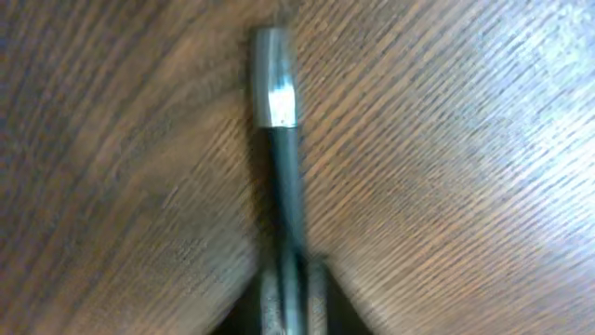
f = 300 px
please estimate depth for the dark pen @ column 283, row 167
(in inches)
The depth is 3.1 in.
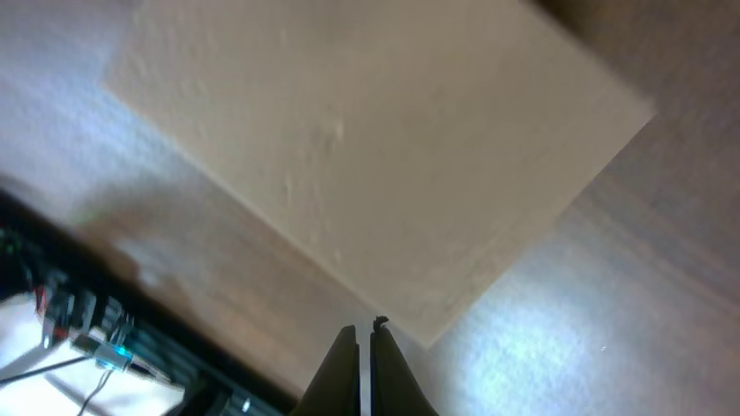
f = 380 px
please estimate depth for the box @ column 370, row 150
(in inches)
The depth is 6.3 in.
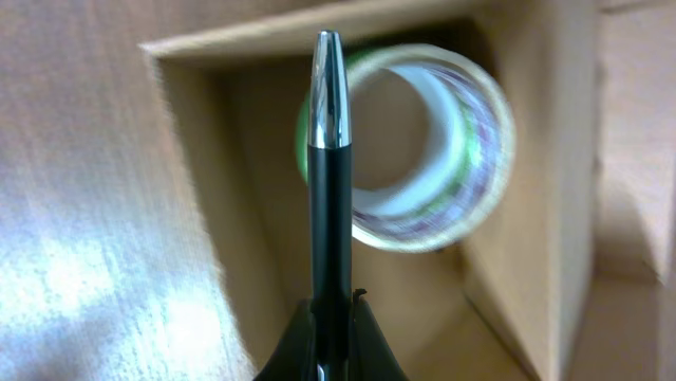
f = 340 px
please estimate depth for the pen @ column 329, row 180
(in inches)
The depth is 2.9 in.
